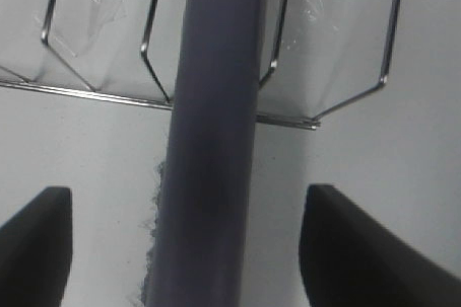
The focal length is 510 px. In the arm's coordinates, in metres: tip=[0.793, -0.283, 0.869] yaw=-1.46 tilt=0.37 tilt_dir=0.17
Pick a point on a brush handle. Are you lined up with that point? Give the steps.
Brush handle: pixel (193, 292)
Where the gripper would land: (186, 190)
Gap right in the image ≈ 0.003 m
Gap up in the image ≈ -0.029 m
Image right, in the arm's axes = (cos(yaw), sin(yaw)) = (cos(-1.46), sin(-1.46)) = (0.111, -0.994)
Image up, in the arm's axes = (-sin(yaw), cos(yaw)) = (0.994, 0.111)
Move = gap right × image right + gap up × image up = 0.003 × (0.111, -0.994) + (-0.029) × (0.994, 0.111) = (-0.028, -0.006) m
Goal = tip + move = (0.793, -0.283) + (-0.028, -0.006) = (0.765, -0.289) m
Length of the move = √((-0.028)² + (-0.006)²) = 0.029 m
Lined up (within 0.02 m)? 0.029 ≥ 0.02, so no
